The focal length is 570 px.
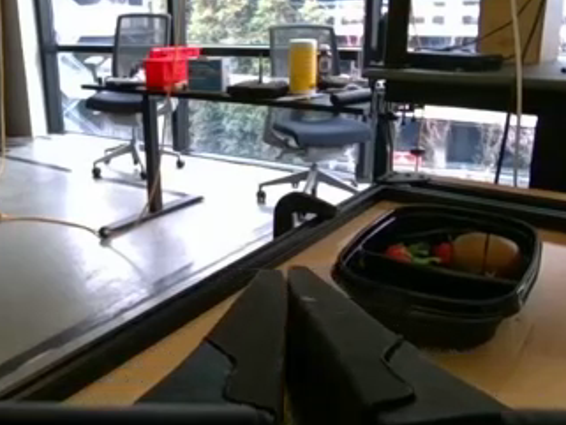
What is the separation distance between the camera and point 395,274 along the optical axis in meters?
0.502

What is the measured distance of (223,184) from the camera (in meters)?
3.603

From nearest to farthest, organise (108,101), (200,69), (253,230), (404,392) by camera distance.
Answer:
(404,392)
(200,69)
(253,230)
(108,101)

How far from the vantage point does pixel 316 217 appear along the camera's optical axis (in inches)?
28.05

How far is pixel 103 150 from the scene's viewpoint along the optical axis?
4.346 meters

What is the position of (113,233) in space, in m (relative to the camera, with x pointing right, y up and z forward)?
(-0.846, -0.105, 2.777)

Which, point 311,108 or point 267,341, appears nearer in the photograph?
point 267,341

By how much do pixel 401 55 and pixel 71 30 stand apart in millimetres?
3833

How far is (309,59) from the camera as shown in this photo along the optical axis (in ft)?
7.439

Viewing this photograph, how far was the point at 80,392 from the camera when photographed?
1.300ft

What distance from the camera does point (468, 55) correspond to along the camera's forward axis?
1.148 meters

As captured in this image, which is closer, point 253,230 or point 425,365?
point 425,365

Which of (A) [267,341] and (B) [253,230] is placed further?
(B) [253,230]

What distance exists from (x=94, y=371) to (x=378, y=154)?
206.0cm

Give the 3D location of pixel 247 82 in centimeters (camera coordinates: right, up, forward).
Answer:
(-15.5, 55.1, 239.7)

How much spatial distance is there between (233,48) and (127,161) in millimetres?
1127

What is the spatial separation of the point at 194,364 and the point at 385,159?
2364mm

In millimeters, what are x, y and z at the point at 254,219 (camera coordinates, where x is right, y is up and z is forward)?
(-158, -37, 3027)

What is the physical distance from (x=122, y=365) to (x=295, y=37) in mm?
2612

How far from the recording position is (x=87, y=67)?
435.4 centimetres

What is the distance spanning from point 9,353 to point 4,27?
3.385 metres

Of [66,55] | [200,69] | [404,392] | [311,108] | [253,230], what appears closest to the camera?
[404,392]

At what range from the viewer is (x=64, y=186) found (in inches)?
138.43
